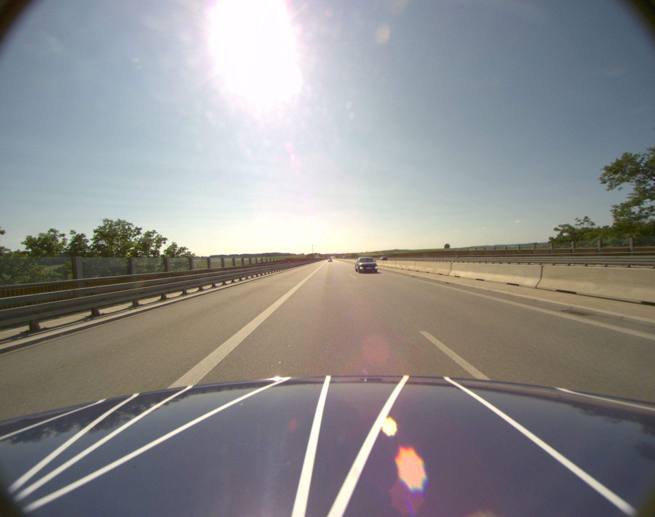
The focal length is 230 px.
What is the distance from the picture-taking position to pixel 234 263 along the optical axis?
63.0 ft

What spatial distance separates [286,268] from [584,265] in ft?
103

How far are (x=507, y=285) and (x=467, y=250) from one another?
105ft

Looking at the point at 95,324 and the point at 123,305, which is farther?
the point at 123,305

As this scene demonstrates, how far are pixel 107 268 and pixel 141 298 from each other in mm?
11228

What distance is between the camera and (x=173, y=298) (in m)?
10.1

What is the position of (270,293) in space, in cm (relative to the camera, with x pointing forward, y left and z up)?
(1129, 285, -158)

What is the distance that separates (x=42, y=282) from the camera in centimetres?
1530

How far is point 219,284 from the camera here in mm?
15530

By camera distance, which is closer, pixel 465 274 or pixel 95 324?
pixel 95 324

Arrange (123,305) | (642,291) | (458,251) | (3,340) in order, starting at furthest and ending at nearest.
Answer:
(458,251)
(123,305)
(642,291)
(3,340)

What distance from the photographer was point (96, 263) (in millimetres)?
15126

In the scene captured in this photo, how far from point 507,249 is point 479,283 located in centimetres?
2371

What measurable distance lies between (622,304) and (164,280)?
15.9 m

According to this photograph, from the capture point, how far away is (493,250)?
102 ft

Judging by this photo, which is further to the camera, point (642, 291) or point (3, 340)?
point (642, 291)

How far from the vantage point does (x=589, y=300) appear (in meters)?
6.44

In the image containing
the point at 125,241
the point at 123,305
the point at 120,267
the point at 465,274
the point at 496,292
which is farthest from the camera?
the point at 125,241

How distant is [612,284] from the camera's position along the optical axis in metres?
6.06

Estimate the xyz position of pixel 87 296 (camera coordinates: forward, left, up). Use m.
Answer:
(6.32, 6.63, -0.96)

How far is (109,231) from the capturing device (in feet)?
52.3

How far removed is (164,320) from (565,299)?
11829 millimetres

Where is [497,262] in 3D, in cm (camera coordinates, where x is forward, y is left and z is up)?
(3067, -2246, -19)
